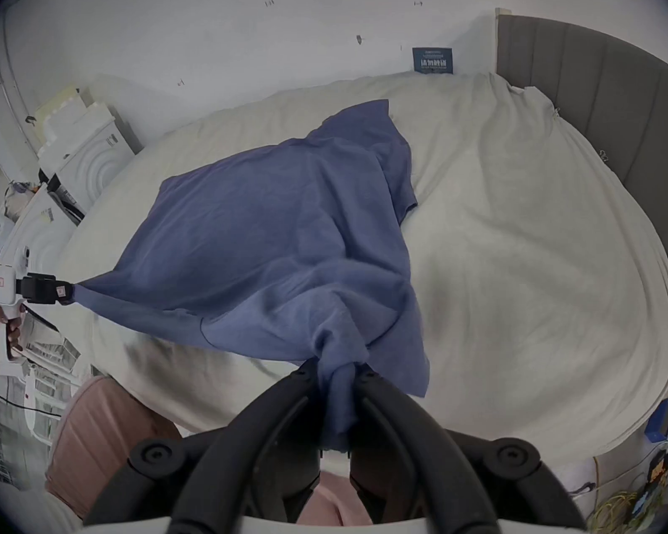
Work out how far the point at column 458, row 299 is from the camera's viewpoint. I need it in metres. about 0.223 metres
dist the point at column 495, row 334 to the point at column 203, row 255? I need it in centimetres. about 39.9 centimetres
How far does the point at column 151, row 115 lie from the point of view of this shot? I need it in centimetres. about 102.3 centimetres
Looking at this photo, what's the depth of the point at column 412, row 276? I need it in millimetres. about 252 millimetres
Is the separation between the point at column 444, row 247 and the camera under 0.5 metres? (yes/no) yes
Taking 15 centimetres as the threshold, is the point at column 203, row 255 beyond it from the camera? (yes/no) yes
